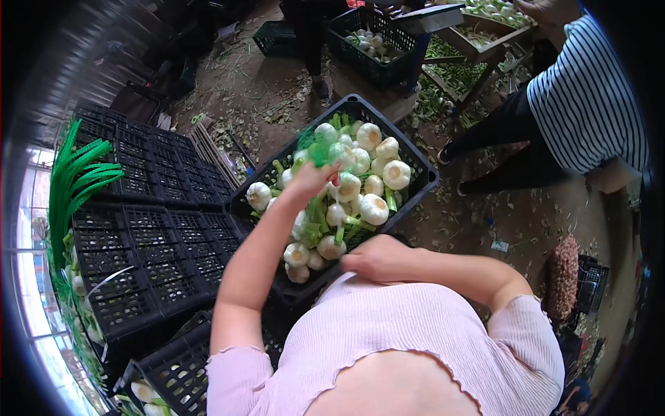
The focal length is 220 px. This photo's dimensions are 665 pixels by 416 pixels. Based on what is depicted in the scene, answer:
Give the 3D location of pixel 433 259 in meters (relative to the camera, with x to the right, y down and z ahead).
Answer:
(0.155, 0.065, 0.289)

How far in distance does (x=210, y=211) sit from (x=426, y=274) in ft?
3.675

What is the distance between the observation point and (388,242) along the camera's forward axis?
32.8 centimetres

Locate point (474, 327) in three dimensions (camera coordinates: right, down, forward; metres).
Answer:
(0.169, 0.131, 0.182)

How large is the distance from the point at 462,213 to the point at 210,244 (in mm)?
1521

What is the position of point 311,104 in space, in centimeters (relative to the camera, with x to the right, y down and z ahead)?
(-14.0, -86.4, 151.0)

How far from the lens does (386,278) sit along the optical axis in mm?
298

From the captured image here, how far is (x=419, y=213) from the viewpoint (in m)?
1.327

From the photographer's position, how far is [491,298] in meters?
0.243

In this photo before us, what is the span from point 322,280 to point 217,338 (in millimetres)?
266

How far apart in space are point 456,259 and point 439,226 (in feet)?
3.817

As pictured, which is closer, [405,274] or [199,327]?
[405,274]

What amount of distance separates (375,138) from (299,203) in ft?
0.857

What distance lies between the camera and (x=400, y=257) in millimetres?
301

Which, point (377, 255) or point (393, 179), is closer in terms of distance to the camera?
point (377, 255)

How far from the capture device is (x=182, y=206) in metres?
0.841

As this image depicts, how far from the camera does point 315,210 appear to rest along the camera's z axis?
0.439m

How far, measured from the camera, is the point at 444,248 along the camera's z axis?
1302mm

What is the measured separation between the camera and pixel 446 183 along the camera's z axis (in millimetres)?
1302

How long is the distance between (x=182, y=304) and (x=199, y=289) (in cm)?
11.0
